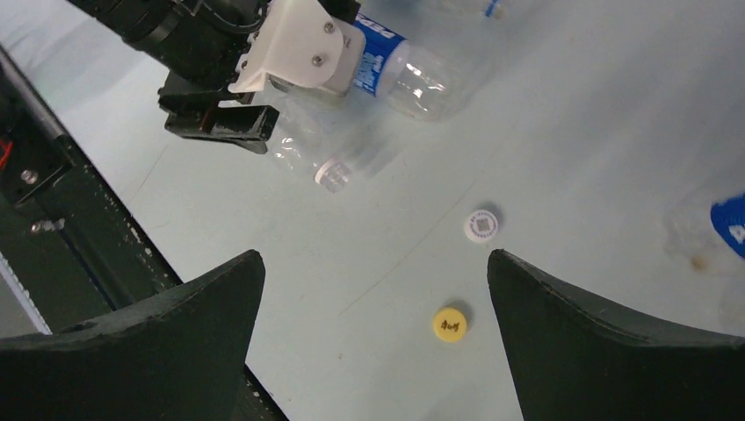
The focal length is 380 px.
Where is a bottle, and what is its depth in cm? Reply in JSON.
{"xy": [712, 218], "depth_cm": 28.3}
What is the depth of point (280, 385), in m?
0.345
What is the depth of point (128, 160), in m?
0.403
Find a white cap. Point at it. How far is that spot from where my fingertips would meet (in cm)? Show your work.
Where the fingertips would meet: at (373, 256), depth ≈ 14.9 cm
White cap: at (482, 224), depth ≈ 35.3 cm
Forward = object depth - fingertip depth = 35.3 - 14.9 = 20.4 cm
Right of the fingertips ≈ 10.1 cm
Down from the fingertips ≈ -0.6 cm
Total distance = √(forward² + right² + down²) = √(20.4² + 10.1² + (-0.6)²) = 22.8 cm
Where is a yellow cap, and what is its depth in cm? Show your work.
Position in the image: (448, 324)
Edges: (437, 312), (462, 337)
Apparent span = √((462 - 437)² + (337 - 312)²) = 35 px
Real span ≈ 3.0 cm
Depth = focal length × real span / apparent span = 380 × 3.0 / 35 = 32.6 cm
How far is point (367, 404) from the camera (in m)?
0.337
